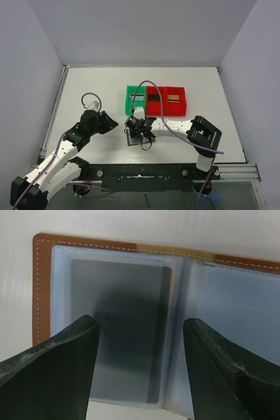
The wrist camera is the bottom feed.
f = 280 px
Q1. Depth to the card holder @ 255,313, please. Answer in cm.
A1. 15.4 cm

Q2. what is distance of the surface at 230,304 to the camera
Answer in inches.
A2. 6.0 in

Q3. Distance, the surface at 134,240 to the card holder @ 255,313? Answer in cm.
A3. 7.8 cm

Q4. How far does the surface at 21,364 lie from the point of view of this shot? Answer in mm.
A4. 83 mm

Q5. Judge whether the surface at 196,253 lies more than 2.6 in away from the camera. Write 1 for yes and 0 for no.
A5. 1

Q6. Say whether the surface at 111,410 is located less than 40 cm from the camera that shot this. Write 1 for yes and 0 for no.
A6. 1

